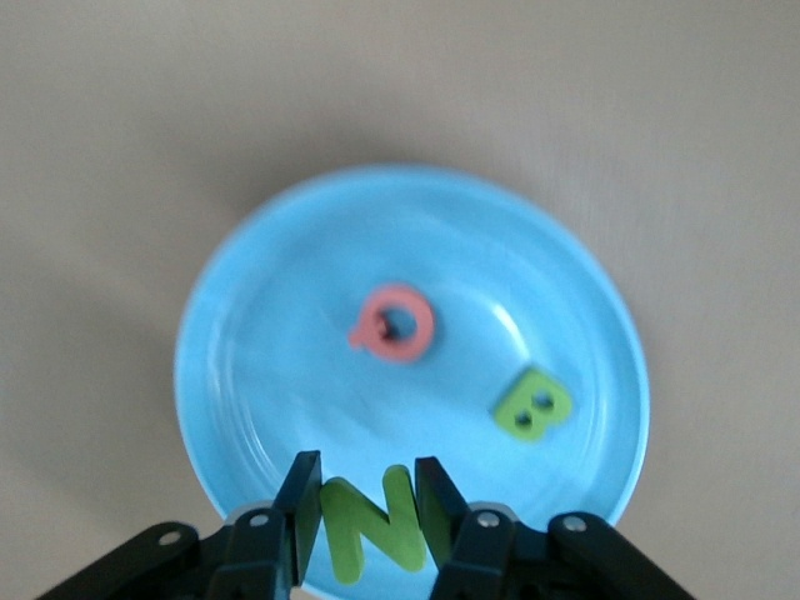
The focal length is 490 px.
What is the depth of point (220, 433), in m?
0.23
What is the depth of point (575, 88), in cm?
19.1
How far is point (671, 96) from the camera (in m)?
0.19
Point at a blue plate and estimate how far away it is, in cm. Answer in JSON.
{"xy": [273, 384], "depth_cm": 22.5}
